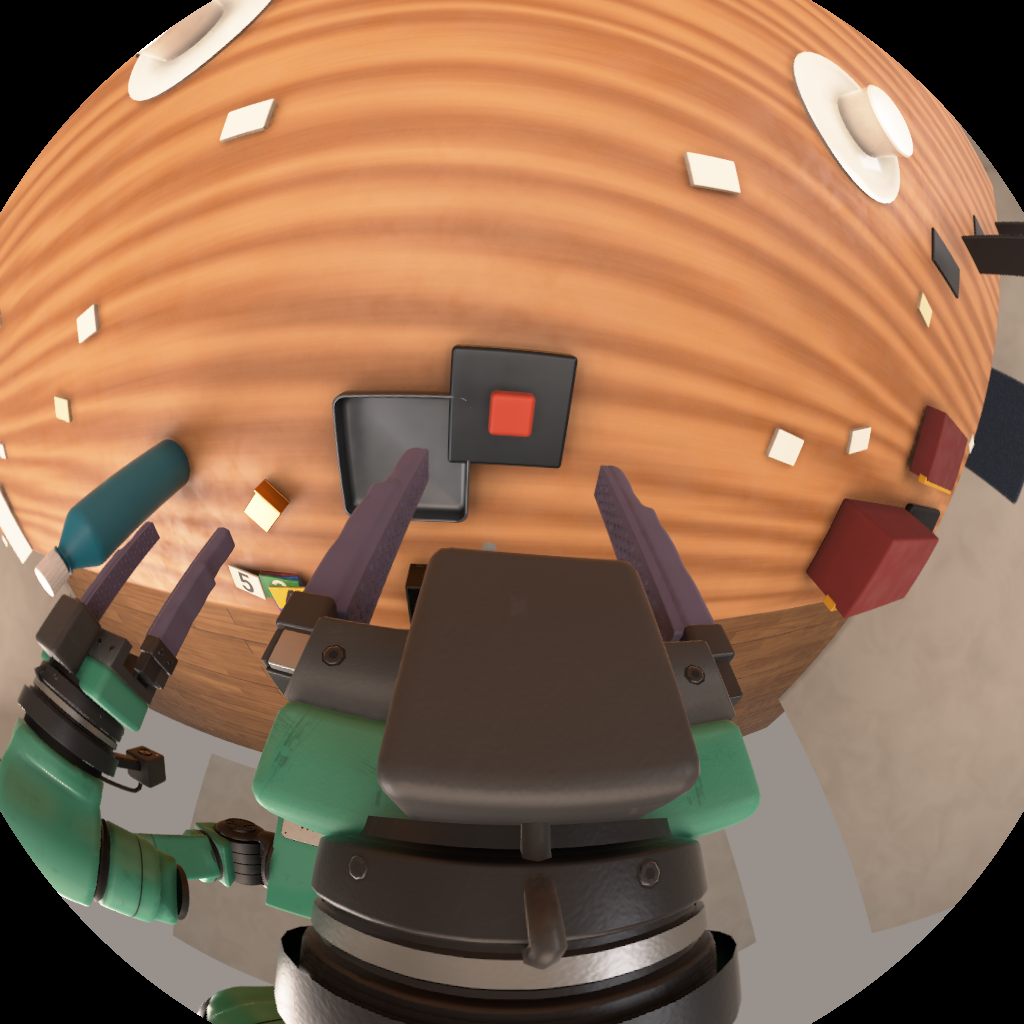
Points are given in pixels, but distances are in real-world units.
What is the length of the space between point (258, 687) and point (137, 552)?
8.189ft

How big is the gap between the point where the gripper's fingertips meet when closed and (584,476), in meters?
0.188

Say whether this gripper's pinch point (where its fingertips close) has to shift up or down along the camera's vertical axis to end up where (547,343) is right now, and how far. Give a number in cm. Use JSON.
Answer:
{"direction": "up", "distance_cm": 12.1}

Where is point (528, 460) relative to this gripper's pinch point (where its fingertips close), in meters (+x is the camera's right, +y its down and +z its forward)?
(0.013, -0.025, 0.137)

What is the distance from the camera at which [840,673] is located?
2025 millimetres

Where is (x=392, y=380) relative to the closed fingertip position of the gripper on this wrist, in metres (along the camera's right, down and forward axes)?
(-0.102, -0.093, 0.111)

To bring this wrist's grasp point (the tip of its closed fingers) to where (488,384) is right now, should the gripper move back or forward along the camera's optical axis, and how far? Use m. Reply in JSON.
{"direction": "forward", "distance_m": 0.100}

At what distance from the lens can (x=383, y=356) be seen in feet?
0.874

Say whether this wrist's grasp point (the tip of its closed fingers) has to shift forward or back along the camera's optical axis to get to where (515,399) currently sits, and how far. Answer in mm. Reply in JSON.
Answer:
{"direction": "forward", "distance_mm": 92}

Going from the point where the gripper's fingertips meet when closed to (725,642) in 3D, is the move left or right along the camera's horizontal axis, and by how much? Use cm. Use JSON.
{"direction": "right", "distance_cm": 5.3}

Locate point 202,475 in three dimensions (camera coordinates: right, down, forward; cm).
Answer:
(-35.3, -4.2, 29.9)

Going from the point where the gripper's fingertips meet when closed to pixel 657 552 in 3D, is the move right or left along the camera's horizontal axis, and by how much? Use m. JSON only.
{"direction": "right", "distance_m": 0.046}

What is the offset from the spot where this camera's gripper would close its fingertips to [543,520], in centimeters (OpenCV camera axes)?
(3.1, 2.8, 19.7)

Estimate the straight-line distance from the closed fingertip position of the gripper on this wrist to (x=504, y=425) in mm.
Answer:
113

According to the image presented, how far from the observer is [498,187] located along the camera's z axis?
199 millimetres

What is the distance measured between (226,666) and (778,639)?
12.632 feet

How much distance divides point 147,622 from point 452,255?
296.3cm

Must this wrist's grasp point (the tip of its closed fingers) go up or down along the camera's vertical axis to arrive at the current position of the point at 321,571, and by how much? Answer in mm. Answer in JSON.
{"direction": "down", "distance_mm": 35}

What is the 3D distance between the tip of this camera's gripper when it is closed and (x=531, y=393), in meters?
0.131

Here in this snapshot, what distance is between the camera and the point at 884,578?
331mm
